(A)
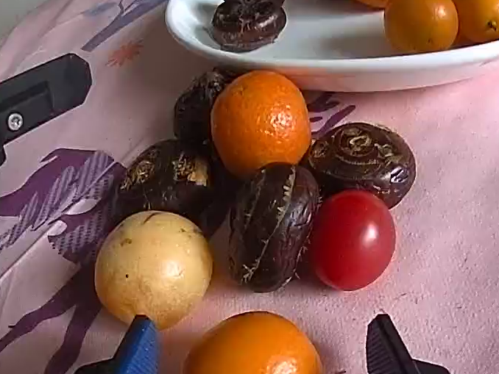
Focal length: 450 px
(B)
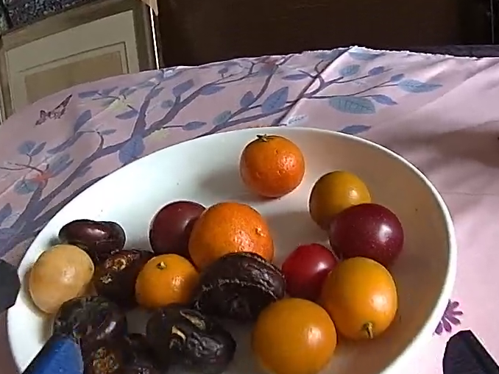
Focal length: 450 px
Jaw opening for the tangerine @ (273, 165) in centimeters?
about 4.5 centimeters
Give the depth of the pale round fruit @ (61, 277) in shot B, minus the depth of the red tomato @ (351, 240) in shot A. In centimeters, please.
9.7 centimeters
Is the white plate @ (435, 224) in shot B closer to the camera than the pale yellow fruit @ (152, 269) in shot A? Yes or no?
no
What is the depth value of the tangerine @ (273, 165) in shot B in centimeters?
about 30.0 centimeters
